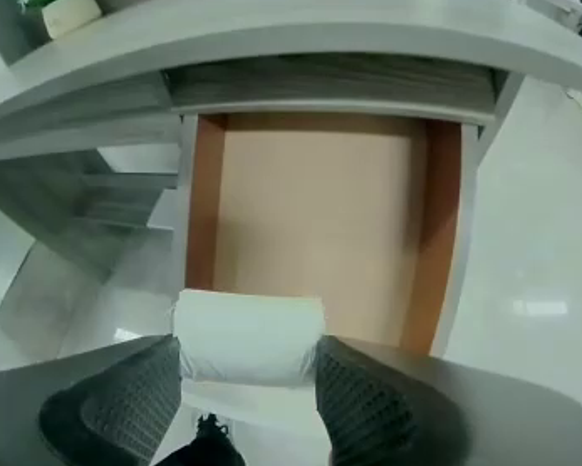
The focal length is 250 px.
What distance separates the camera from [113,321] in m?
0.70

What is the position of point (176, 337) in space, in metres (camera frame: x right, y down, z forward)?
(-0.046, 0.044, 0.094)

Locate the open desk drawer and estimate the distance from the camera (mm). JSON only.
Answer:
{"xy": [312, 217], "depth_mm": 214}

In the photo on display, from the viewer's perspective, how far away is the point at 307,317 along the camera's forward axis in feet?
0.34

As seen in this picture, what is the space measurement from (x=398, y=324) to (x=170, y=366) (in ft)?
0.66

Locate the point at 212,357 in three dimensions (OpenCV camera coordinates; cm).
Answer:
(-3.1, 5.2, 9.6)

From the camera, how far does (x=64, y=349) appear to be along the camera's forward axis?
0.65 meters

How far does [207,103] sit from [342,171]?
120mm

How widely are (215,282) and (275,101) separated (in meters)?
0.17

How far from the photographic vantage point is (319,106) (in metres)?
0.13

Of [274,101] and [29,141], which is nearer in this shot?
[274,101]

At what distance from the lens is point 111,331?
68.6 centimetres

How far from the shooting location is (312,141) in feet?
0.67

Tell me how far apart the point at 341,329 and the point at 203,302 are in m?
0.16

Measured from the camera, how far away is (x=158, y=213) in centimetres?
56.5

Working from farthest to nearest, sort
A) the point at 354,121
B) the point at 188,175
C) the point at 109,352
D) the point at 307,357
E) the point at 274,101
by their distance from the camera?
the point at 354,121
the point at 188,175
the point at 274,101
the point at 307,357
the point at 109,352

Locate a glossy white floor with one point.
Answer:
(559, 282)

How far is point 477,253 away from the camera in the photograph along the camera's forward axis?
552 mm

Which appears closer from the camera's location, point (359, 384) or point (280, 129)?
point (359, 384)
